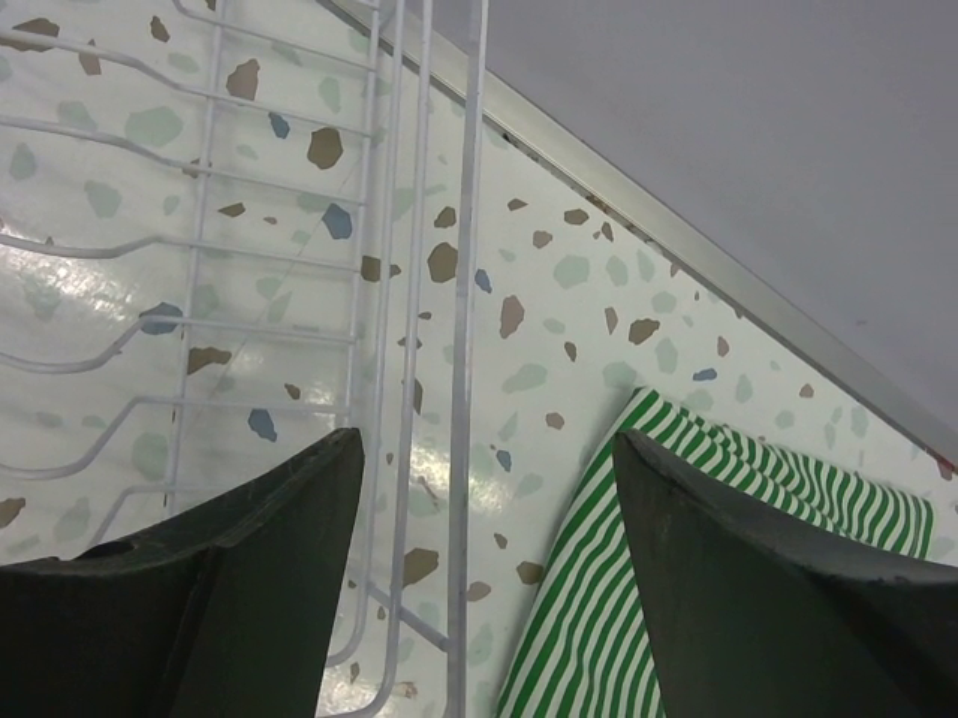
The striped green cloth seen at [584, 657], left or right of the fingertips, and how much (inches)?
1.8 inches right.
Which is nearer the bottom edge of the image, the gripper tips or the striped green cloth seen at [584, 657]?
The striped green cloth seen at [584, 657].
